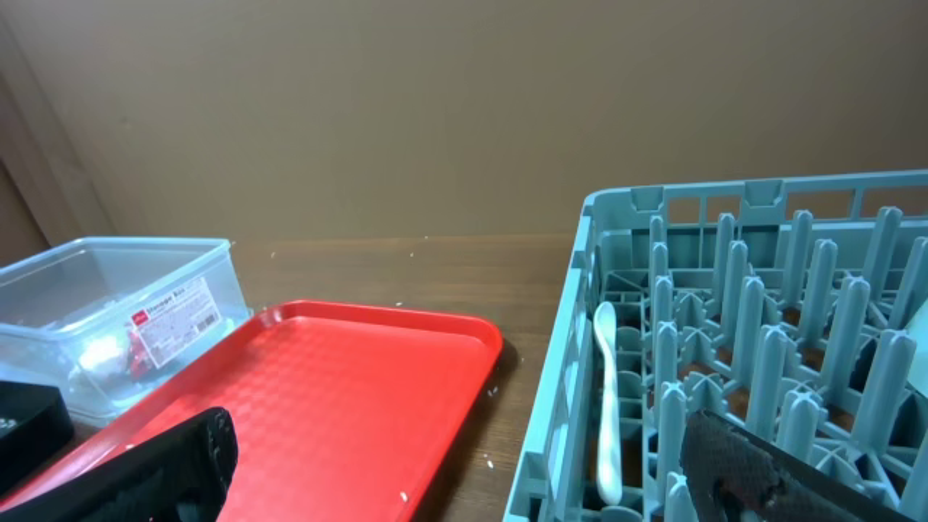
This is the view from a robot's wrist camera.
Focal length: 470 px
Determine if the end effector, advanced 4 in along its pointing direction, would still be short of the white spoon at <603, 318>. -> Yes.
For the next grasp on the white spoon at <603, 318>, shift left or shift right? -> That's right.
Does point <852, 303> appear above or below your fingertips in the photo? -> Point <852, 303> appears above the fingertips in the photo.
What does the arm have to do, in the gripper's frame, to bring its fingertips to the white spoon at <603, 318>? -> Move the gripper 4.1 in right, 4.5 in down and 9.0 in forward.
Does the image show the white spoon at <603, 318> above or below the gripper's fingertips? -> In the image, the white spoon at <603, 318> is above the gripper's fingertips.
